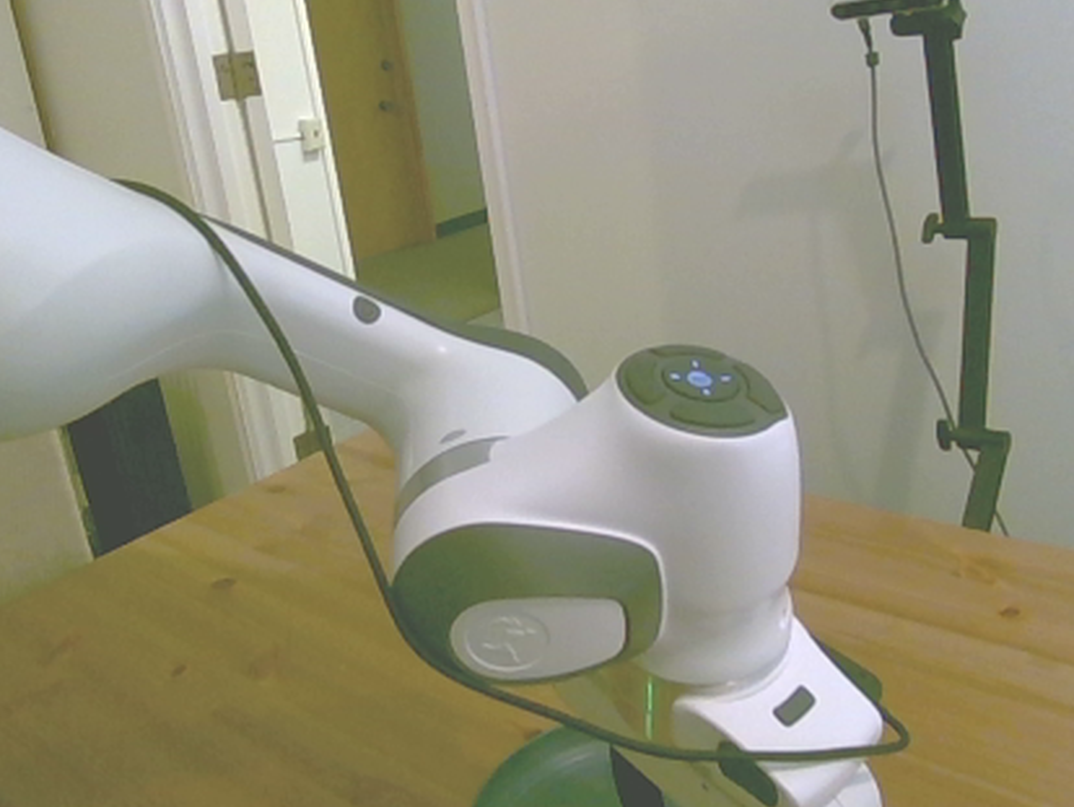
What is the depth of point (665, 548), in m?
0.404
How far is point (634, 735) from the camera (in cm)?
53.0
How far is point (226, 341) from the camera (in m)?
0.449
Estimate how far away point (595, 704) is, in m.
0.551
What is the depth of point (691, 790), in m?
0.504
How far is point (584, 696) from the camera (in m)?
0.558
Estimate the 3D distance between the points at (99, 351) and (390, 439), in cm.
17.7
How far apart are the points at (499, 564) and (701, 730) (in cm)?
13.1
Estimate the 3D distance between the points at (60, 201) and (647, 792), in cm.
44.0
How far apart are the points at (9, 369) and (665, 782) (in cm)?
37.5
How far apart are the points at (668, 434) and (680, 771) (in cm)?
21.9
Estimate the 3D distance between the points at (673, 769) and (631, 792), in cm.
7.5
